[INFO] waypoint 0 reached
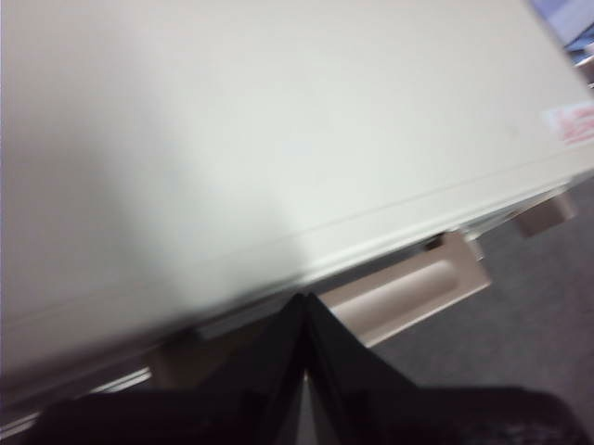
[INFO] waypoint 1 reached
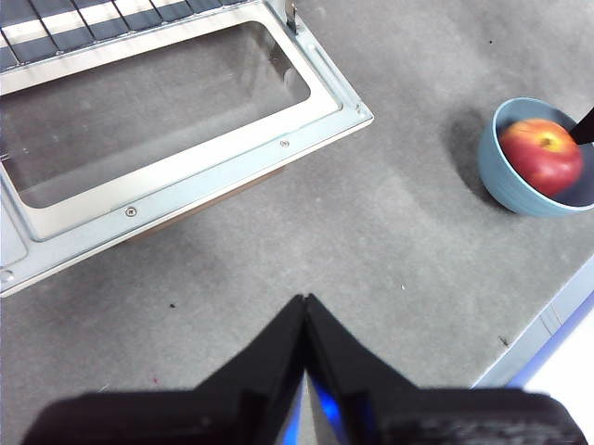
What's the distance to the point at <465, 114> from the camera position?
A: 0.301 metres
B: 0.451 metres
B
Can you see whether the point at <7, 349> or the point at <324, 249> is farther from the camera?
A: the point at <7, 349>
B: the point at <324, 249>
B
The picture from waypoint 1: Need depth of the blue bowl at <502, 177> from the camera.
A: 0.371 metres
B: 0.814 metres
A
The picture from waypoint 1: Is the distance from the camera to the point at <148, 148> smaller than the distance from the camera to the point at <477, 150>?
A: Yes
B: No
A
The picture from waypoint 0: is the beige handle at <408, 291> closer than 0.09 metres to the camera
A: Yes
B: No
B
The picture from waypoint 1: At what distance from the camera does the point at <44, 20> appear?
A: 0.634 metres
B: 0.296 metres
B
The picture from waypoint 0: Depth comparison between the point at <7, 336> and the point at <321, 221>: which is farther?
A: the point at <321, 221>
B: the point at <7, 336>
A
